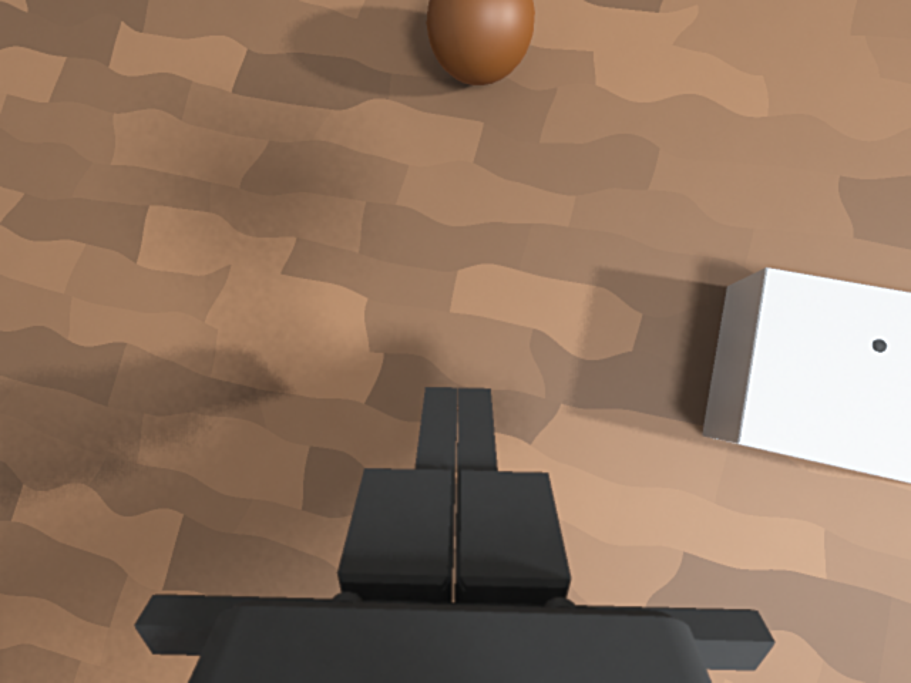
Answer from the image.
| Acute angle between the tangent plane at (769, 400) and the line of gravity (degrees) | 90 |
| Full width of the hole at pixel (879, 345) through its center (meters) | 0.005 |
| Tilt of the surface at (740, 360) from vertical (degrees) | 0 |
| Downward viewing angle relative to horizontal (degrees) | 80 |
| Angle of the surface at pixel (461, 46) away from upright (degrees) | 26 |
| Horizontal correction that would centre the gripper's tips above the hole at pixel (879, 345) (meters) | 0.135 |
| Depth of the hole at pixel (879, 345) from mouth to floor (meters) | 0.004 |
